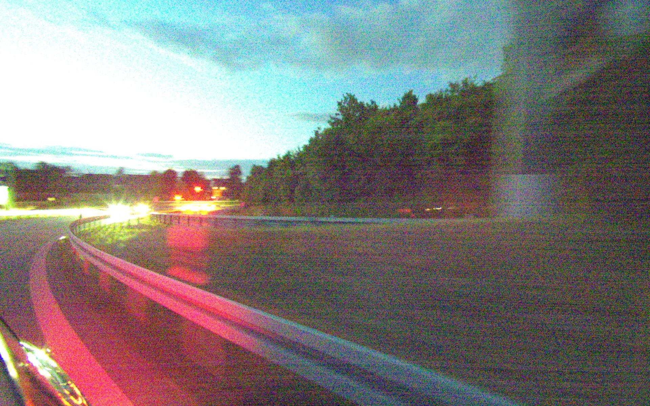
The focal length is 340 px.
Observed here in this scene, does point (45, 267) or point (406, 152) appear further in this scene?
point (406, 152)

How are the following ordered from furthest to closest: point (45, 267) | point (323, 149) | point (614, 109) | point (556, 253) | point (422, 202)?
point (323, 149) > point (422, 202) > point (45, 267) > point (614, 109) > point (556, 253)

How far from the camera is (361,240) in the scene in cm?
589

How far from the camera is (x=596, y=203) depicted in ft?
14.8

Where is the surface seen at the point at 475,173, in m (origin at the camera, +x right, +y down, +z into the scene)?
(12.53, -2.20, 27.13)

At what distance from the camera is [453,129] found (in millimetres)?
27788

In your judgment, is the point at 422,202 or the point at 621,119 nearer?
the point at 621,119

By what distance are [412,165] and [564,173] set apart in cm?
1106

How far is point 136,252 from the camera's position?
9.98 m

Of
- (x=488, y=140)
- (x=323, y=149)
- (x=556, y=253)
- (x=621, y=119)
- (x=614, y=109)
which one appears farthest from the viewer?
(x=323, y=149)

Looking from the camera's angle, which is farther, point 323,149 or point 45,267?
point 323,149

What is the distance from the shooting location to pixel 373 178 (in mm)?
30631

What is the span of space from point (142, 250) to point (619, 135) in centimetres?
1070

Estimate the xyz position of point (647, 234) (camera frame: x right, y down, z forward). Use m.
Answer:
(3.60, 0.35, 3.71)

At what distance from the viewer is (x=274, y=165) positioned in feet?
256

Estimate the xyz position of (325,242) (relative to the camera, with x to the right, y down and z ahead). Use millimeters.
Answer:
(101, 730, 6323)

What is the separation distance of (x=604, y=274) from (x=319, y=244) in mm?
4080

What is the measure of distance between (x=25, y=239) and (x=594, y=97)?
66.3ft

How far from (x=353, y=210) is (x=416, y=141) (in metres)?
9.88

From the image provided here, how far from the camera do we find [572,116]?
29228 mm

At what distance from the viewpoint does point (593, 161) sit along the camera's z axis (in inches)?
158

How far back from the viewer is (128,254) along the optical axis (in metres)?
9.52

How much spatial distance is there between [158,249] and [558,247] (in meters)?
9.21
